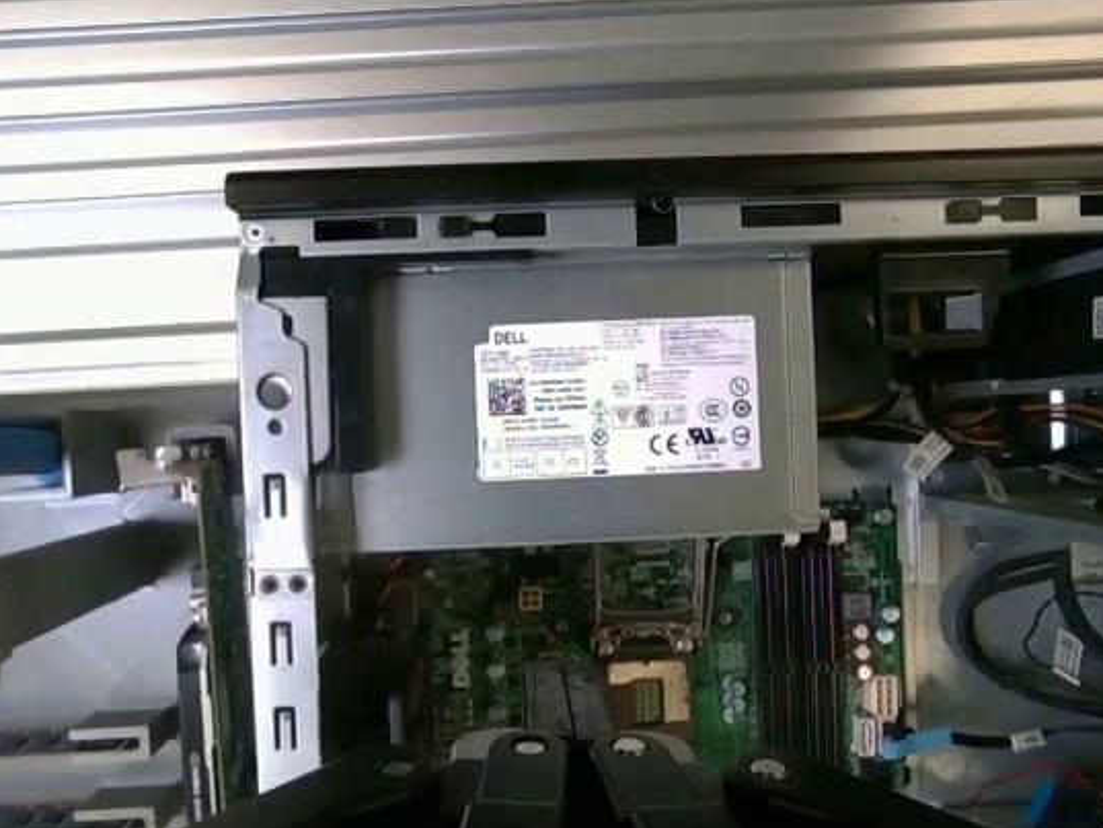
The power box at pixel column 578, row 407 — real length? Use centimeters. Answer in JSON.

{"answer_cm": 12.1}

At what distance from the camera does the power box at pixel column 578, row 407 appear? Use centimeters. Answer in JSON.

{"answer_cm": 22.3}

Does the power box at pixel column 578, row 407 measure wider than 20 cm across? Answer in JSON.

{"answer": false}

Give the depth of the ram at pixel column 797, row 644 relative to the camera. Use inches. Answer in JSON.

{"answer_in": 14.4}

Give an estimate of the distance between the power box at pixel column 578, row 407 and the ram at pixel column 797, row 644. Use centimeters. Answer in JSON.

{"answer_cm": 20.7}

